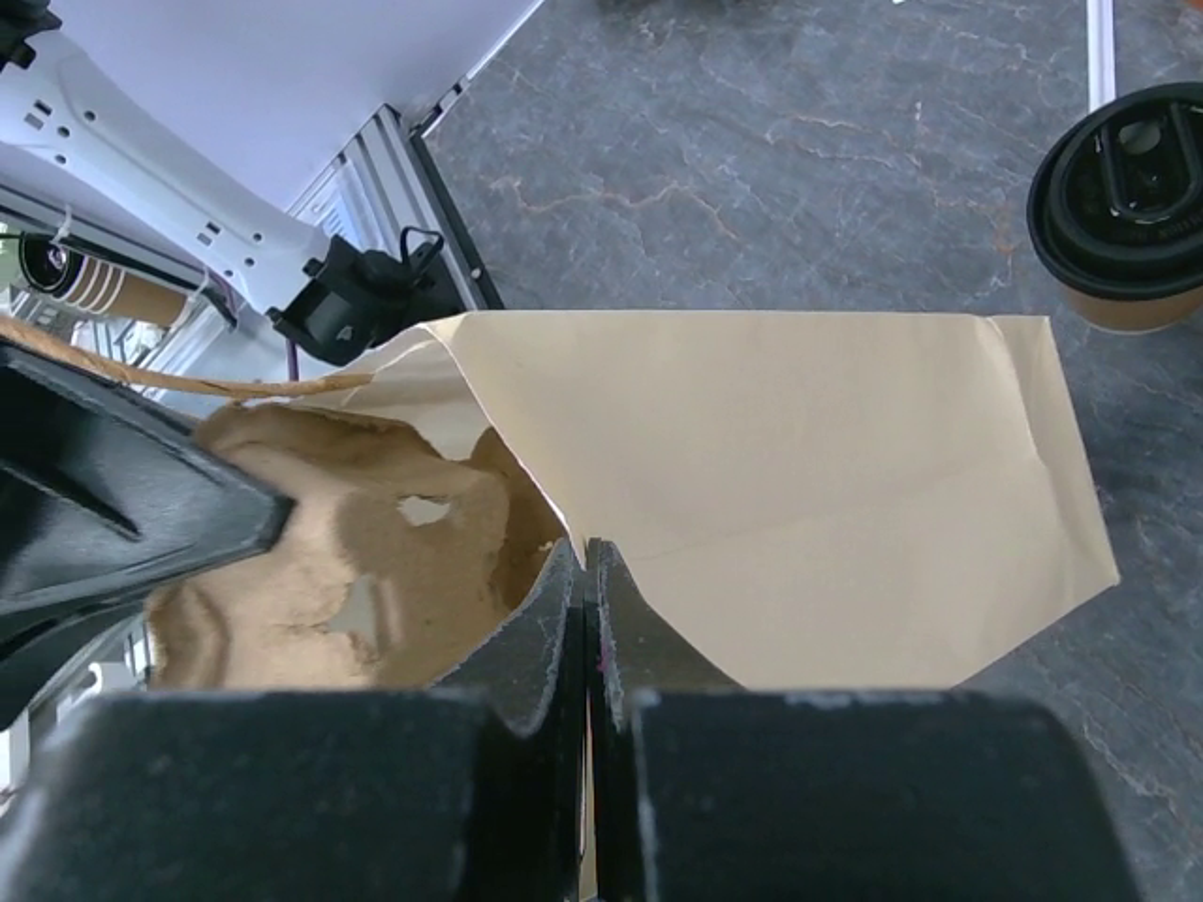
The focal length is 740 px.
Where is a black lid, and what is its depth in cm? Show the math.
Position in the image: (1117, 188)
Edge pixels: (1115, 102), (1115, 297)
Span in pixels = 297 - 102 = 195 px
Actual span ≈ 8.0 cm
Depth = focal length × actual span / span in pixels = 740 × 8.0 / 195 = 30.4 cm
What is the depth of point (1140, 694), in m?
0.343
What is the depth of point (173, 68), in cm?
67.6
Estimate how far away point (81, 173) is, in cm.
45.1
